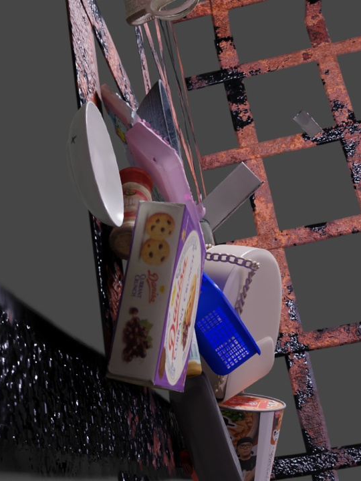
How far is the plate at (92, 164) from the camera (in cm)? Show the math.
Edges: (82, 106), (114, 226)
Actual span ≈ 10.2 cm
Apparent span = √((114 - 82)² + (226 - 106)²) = 124 px
Focal length ≈ 610 px
Distance = focal length × actual span / apparent span = 610 × 10.2 / 124 = 50.2 cm
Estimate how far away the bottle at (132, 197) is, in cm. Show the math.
Edges: (139, 168), (124, 260)
Actual span ≈ 9.2 cm
Apparent span = √((139 - 124)² + (260 - 168)²) = 93 px
Distance = focal length × actual span / apparent span = 610 × 9.2 / 93 = 60.3 cm
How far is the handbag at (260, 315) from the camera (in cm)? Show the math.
Edges: (230, 244), (228, 399)
Actual span ≈ 22.0 cm
Apparent span = √((230 - 228)² + (399 - 244)²) = 155 px
Distance = focal length × actual span / apparent span = 610 × 22.0 / 155 = 86.6 cm
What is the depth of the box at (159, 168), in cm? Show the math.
Edges: (102, 85), (204, 252)
Actual span ≈ 22.7 cm
Apparent span = √((204 - 102)² + (252 - 85)²) = 196 px
Distance = focal length × actual span / apparent span = 610 × 22.7 / 196 = 70.6 cm
